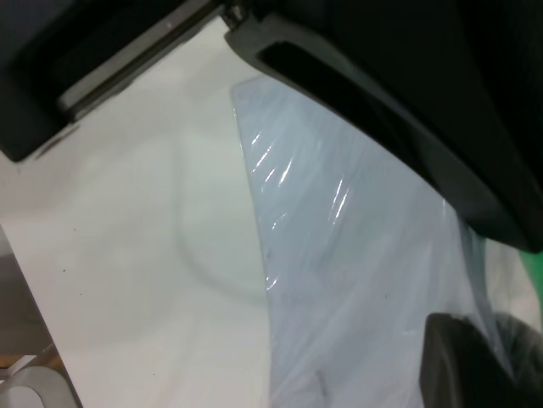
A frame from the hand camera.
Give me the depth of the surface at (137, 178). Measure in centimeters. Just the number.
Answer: 40.3
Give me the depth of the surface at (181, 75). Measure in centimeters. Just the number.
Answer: 41.5
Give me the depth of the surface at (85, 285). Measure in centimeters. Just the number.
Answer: 39.3
